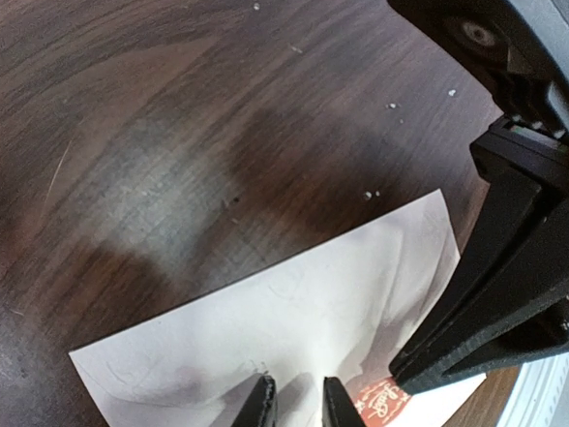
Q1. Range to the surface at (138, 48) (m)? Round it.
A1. 0.09 meters

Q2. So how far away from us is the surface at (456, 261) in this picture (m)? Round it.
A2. 0.14 meters

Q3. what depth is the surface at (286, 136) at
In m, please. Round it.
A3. 0.11 meters

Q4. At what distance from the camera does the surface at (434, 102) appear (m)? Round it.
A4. 0.16 meters

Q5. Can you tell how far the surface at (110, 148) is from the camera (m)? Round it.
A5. 0.09 meters

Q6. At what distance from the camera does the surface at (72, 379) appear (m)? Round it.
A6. 0.07 meters

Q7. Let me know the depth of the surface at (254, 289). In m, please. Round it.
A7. 0.10 meters

